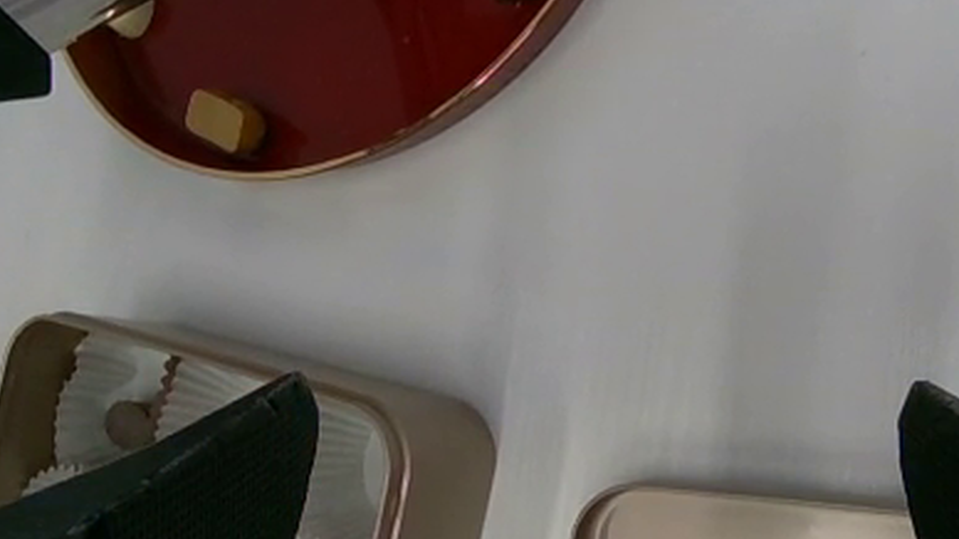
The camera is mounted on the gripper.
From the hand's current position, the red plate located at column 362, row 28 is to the left.
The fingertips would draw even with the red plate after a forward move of 24 cm.
